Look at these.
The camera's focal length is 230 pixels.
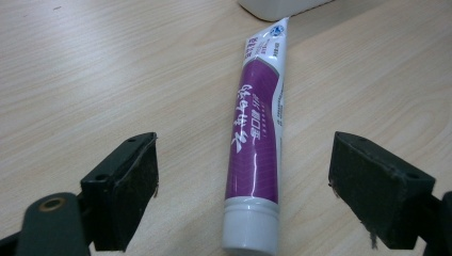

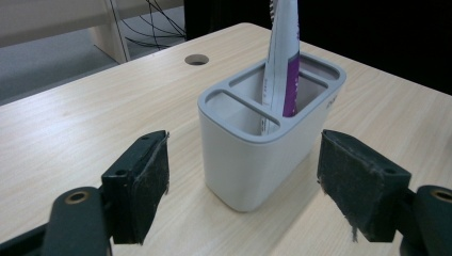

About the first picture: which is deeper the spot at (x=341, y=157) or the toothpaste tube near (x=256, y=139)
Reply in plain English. In terms of distance to the camera, between the spot at (x=341, y=157) and the toothpaste tube near (x=256, y=139) the larger belongs to the toothpaste tube near (x=256, y=139).
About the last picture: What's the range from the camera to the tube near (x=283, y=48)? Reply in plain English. The distance from the camera to the tube near (x=283, y=48) is 20.8 cm.
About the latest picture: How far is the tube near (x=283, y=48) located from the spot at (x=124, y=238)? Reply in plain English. The estimated distance from the spot at (x=124, y=238) to the tube near (x=283, y=48) is 19.2 cm.
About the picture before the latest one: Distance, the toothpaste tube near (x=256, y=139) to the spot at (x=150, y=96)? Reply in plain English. The toothpaste tube near (x=256, y=139) and the spot at (x=150, y=96) are 9.9 cm apart.
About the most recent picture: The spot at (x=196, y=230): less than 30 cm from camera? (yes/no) Yes
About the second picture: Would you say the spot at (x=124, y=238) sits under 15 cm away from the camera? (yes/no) Yes
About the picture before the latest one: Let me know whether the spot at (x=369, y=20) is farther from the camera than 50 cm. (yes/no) No
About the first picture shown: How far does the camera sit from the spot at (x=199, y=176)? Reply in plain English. The depth at the spot at (x=199, y=176) is 14.8 cm.
